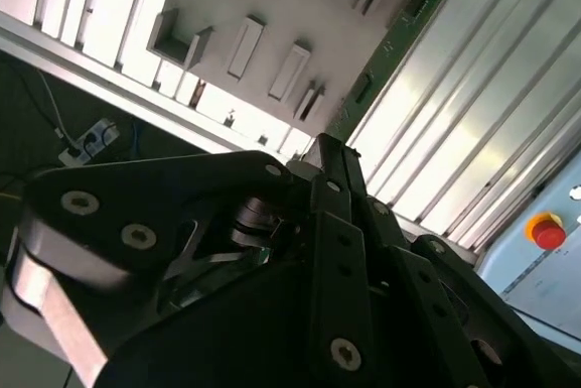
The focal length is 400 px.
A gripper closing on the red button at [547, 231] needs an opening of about 37 mm.
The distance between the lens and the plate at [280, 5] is 350 mm.
